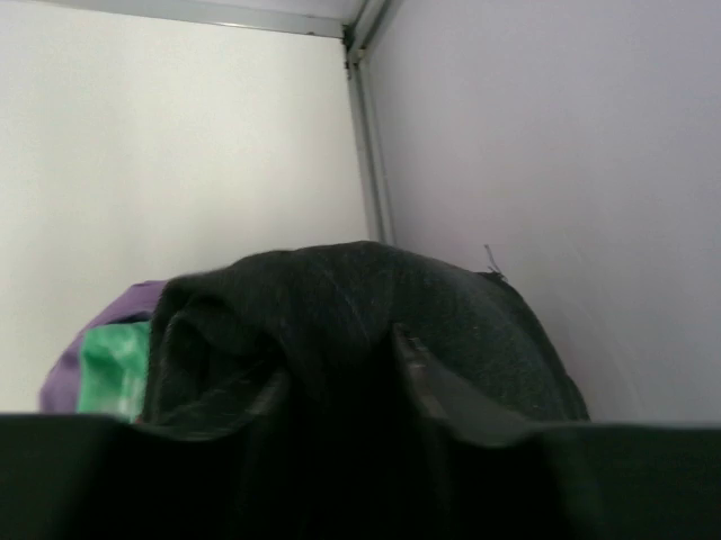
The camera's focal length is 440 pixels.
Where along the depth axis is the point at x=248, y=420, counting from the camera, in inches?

2.8 inches

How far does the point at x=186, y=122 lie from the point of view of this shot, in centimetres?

39.7 centimetres

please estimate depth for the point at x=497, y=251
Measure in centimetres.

33.6 centimetres

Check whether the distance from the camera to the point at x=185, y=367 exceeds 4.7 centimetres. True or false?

True

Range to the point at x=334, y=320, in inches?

4.4 inches

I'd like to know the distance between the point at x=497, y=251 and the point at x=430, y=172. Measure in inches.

4.6 inches

